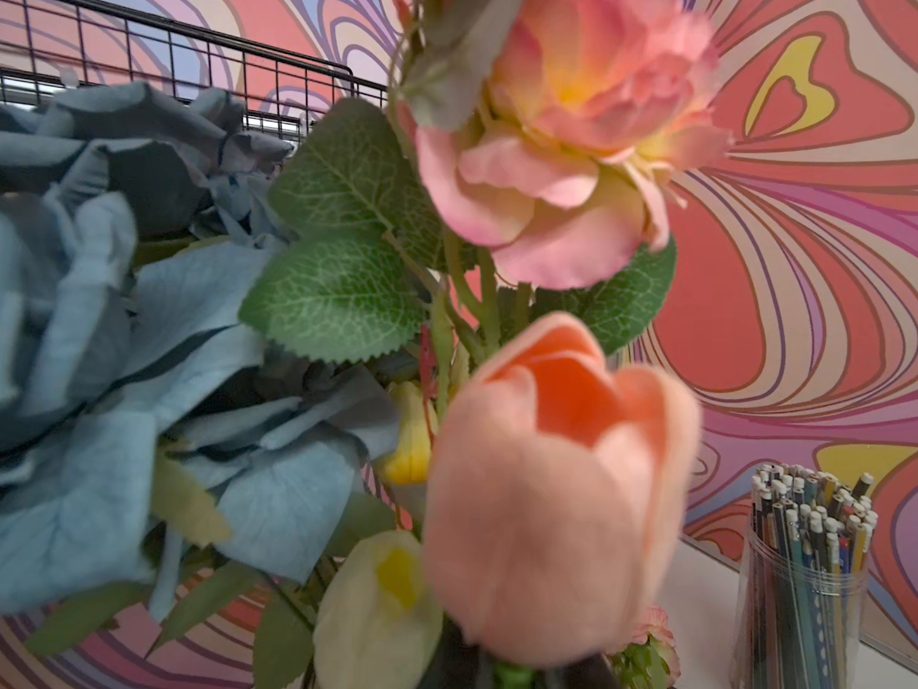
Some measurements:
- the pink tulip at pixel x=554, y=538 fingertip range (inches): 1.8
